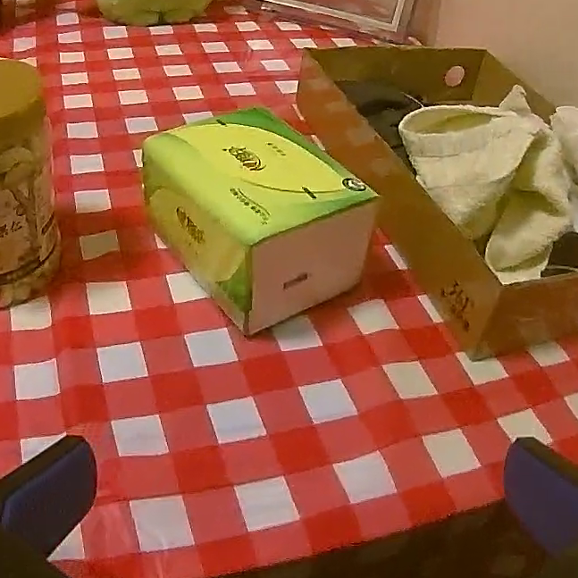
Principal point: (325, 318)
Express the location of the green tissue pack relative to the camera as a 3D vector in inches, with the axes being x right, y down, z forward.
-0.8, -1.4, 14.2
